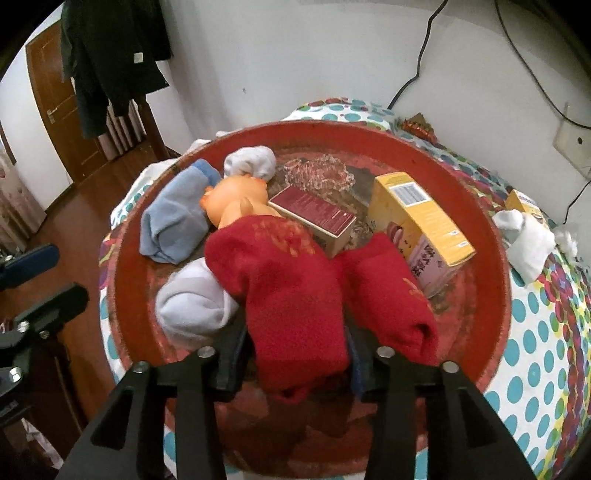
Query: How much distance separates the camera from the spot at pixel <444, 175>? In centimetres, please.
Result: 19.3
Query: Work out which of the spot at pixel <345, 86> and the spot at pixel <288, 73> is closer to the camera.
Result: spot at pixel <345, 86>
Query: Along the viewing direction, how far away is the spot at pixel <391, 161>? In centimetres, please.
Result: 24.2
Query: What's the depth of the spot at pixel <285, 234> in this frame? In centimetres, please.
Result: 10.9
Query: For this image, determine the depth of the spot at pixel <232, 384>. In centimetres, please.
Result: 6.6
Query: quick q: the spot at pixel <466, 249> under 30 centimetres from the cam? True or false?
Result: True.
